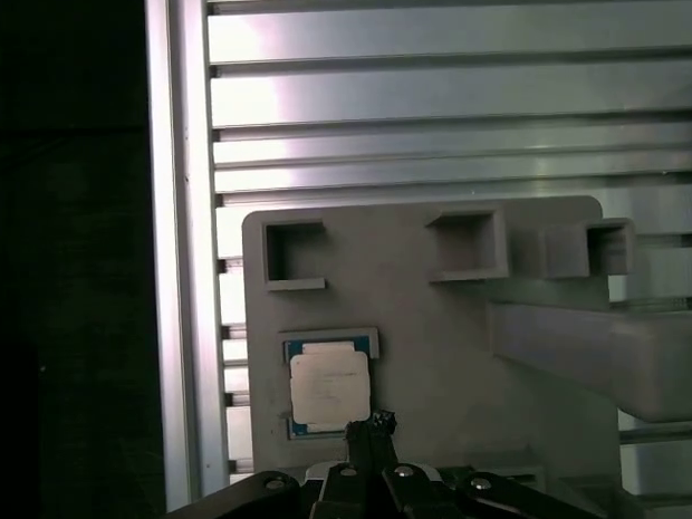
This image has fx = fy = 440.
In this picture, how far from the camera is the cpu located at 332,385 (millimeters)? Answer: 242 mm
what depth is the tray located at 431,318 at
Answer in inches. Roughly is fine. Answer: 10 in
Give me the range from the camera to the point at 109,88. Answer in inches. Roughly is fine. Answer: 44 in
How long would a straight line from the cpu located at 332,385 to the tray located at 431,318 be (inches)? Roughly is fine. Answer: 3 in
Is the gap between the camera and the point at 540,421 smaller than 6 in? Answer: No
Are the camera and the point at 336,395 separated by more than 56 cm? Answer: No
